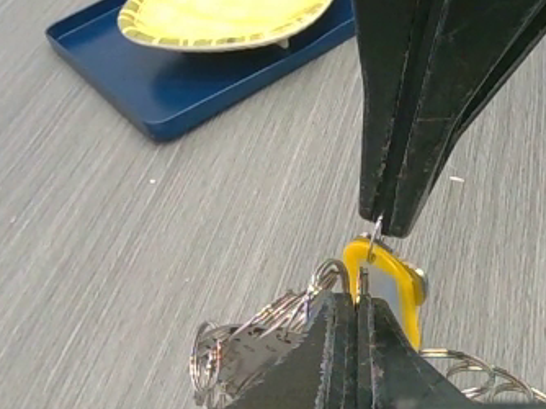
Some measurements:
| distance from camera to the spot at pixel (383, 349) | 10.6 centimetres |
| the spot at pixel (499, 105) range from camera | 39.9 centimetres |
| real distance the spot at pixel (10, 134) to the spot at pixel (260, 404) | 46.1 centimetres |
| depth of the spot at pixel (484, 215) | 34.2 centimetres |
| the spot at pixel (378, 162) z-depth | 14.0 centimetres |
